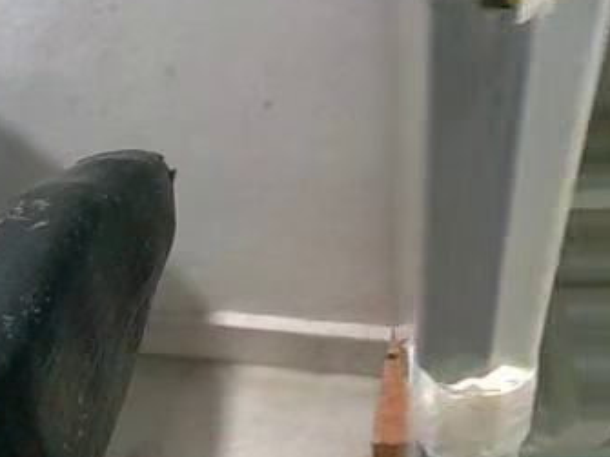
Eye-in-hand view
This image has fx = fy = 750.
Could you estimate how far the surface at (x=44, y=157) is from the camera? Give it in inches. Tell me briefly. Approximately 32.0 inches.
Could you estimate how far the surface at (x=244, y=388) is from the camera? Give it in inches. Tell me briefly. Approximately 37.9 inches.
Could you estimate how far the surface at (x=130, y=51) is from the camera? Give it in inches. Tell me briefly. Approximately 27.4 inches.
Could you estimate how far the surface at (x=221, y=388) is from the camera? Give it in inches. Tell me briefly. Approximately 37.9 inches.
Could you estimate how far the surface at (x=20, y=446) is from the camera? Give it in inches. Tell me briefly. Approximately 2.6 inches.
